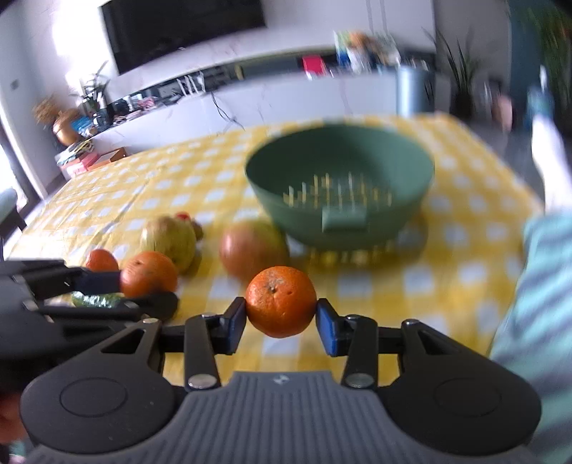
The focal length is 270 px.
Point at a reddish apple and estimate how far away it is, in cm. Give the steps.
Location: (252, 250)
Edge pixels: (222, 262), (281, 232)
Apparent size = √((281 - 222)² + (262 - 232)²) = 66 px
True size ≈ 6.1 cm
Depth = focal length × true size / apparent size = 270 × 6.1 / 66 = 25.0 cm
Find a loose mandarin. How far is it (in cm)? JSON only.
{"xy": [101, 260], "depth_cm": 27.5}
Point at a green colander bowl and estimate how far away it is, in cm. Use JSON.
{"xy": [340, 182], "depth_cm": 35.9}
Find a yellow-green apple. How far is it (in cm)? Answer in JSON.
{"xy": [168, 241], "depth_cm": 25.1}
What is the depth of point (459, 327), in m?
0.182
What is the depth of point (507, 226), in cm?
24.7
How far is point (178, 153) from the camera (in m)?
0.563
